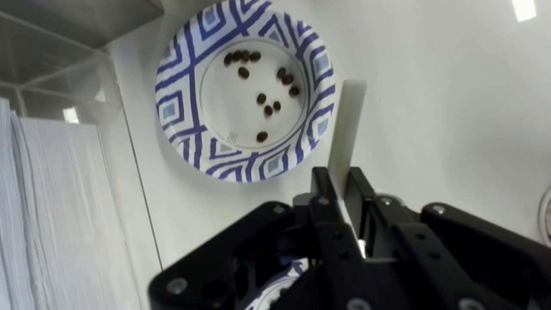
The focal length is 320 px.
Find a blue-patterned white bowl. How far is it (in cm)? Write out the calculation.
Position in the image: (213, 119)
Edge pixels: (168, 47), (320, 137)
Size in the image = sqrt((320 - 168)**2 + (137 - 47)**2) = 177 px
Real size ~ 14.9 cm
Depth = focal length * real size / size in the image = 320 * 14.9 / 177 = 26.9 cm
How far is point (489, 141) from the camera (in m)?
0.258
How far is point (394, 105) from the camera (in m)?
0.271
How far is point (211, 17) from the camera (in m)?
0.260
